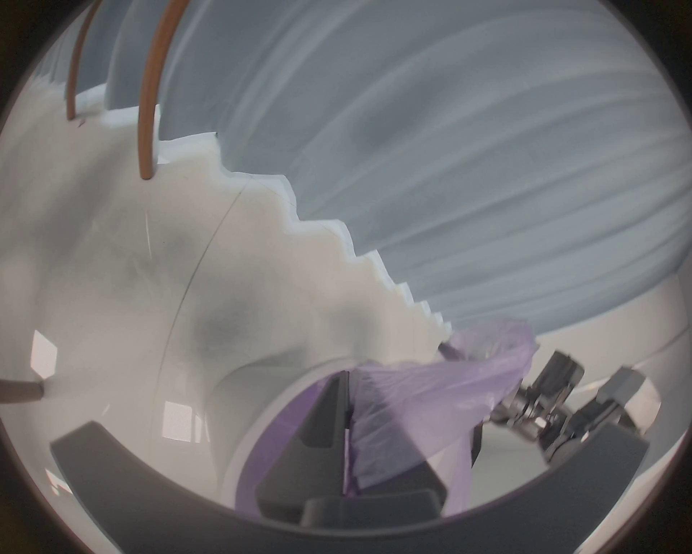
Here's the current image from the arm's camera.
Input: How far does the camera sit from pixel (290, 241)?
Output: About 43.5 centimetres.
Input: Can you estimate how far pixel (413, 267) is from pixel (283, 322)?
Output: 44.7 centimetres
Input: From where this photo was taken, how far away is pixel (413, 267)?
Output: Roughly 60.7 centimetres.
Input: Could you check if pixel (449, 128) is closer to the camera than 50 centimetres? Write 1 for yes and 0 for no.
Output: 1
